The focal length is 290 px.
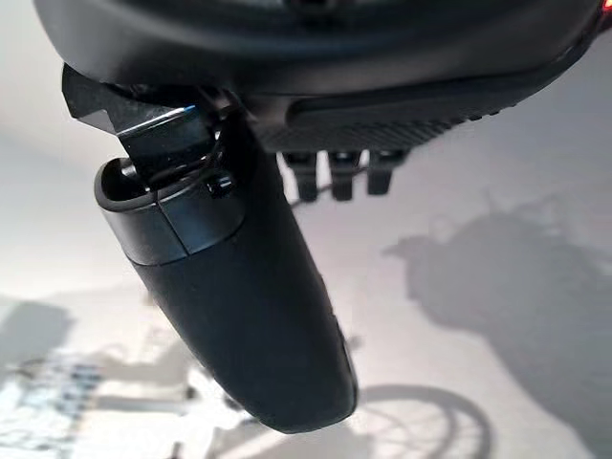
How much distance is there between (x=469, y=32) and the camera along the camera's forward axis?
0.044 meters

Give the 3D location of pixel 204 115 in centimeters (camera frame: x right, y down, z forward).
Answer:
(-2.2, -2.6, 6.2)

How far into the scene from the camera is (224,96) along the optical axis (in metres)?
0.063

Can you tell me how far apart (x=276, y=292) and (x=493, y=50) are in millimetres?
68

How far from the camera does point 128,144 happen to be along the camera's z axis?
62mm

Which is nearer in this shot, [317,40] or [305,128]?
[317,40]

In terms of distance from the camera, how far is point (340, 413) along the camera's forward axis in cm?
16.8

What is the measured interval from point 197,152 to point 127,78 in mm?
18

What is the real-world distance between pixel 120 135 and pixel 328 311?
0.375 ft

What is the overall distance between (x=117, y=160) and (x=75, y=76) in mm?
23

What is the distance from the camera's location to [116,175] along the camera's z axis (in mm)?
69

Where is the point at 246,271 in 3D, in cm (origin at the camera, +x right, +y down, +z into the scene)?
(-1.5, 0.8, 7.4)

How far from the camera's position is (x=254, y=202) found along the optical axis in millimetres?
71

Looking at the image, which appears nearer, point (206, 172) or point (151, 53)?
point (151, 53)

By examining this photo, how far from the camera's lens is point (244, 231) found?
69mm

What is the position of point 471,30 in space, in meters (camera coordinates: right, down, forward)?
(0.026, -0.032, 0.044)

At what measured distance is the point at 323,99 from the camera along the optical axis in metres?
0.063

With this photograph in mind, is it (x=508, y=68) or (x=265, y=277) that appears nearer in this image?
(x=508, y=68)

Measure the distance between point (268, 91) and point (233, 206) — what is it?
2.6cm

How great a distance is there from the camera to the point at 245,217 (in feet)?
0.221

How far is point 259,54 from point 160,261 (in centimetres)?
5.1
